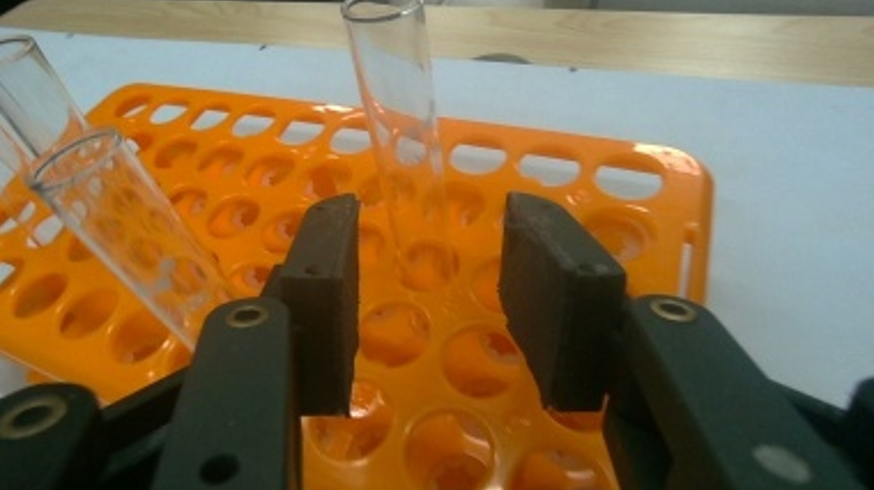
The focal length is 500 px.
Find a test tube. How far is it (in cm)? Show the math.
Position in the image: (8, 63)
Opposite edges: (3, 110), (53, 70)
Size in the image = sqrt((53 - 3)^2 + (110 - 70)^2) = 64 px
True size: about 1.5 cm
Distance = focal length * true size / size in the image = 500 * 1.5 / 64 = 11.7 cm
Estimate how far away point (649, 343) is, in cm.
6.6
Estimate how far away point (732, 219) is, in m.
0.187
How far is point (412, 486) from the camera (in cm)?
10.1
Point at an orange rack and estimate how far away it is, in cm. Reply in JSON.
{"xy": [447, 447], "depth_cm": 10.7}
